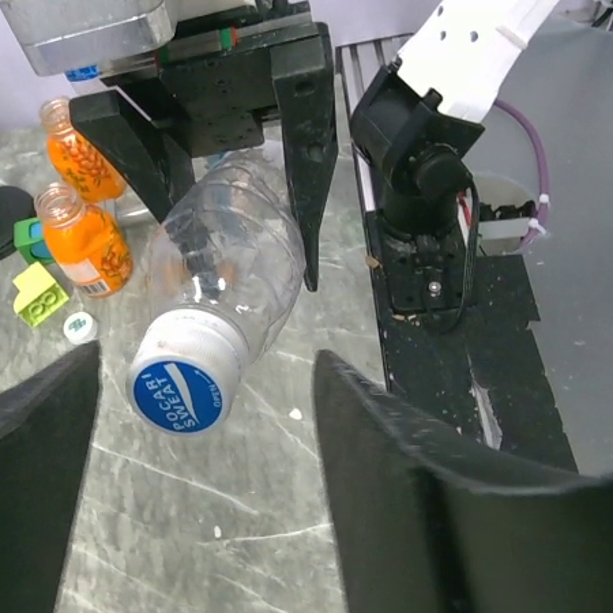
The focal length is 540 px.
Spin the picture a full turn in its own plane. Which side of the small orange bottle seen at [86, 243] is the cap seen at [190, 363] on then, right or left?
right
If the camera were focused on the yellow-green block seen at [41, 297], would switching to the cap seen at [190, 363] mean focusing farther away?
no
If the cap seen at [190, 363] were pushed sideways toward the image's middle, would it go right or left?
right
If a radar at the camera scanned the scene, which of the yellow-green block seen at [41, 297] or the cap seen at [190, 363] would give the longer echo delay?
the yellow-green block
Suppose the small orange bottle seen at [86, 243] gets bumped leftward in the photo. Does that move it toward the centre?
no
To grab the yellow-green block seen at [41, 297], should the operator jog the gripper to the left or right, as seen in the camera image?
left
